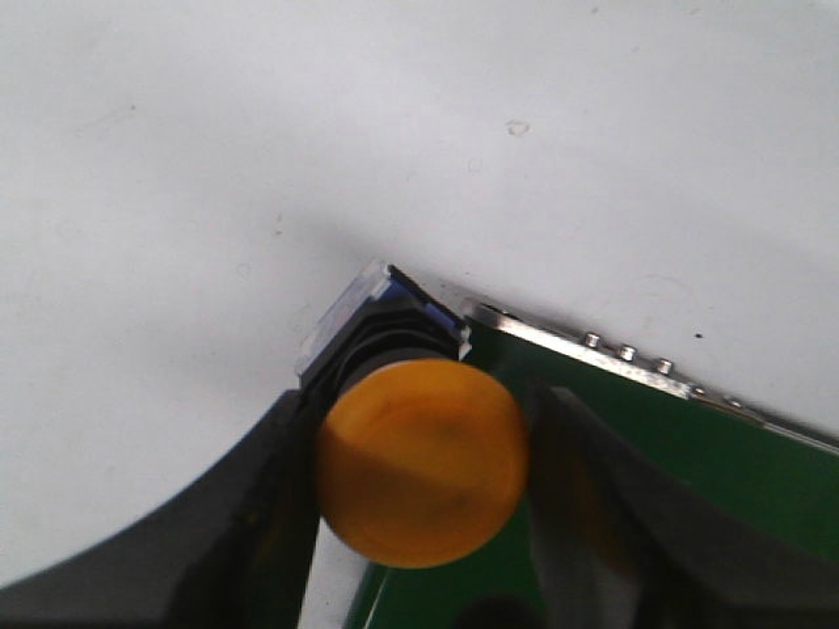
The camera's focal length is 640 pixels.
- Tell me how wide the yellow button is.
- 36 mm
